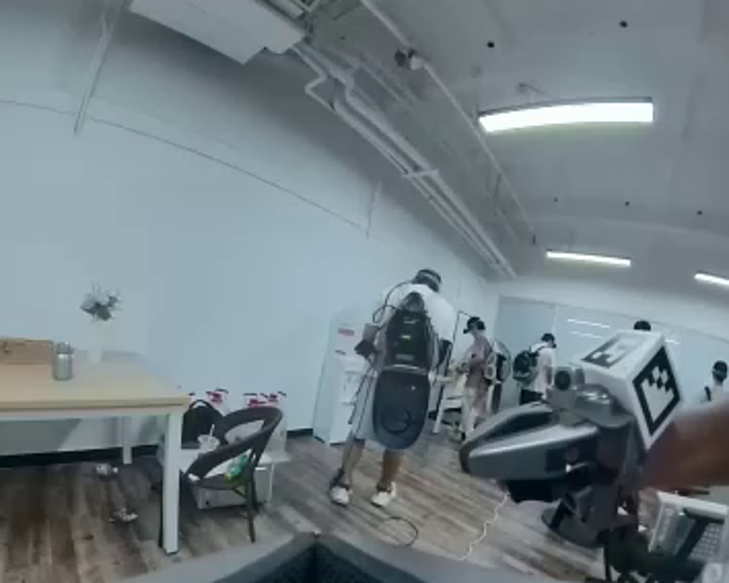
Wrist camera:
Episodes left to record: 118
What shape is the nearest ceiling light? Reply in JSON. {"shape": "long rectangle"}
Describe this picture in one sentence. Several people, some wearing backpacks, stand in a white-walled room with a wooden-look floor, a table and a chair, with a grey gripper device in the foreground.
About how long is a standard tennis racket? A standard adult tennis racket is about 69 cm (27 inches) long.
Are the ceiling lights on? Yes, they are lit.
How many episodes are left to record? There are 118 episodes left to record.
What's the straight distance from pixel (x=190, y=128) over to the point at (x=64, y=363) (m)? Answer in a sentence. I get 1.83 meters.
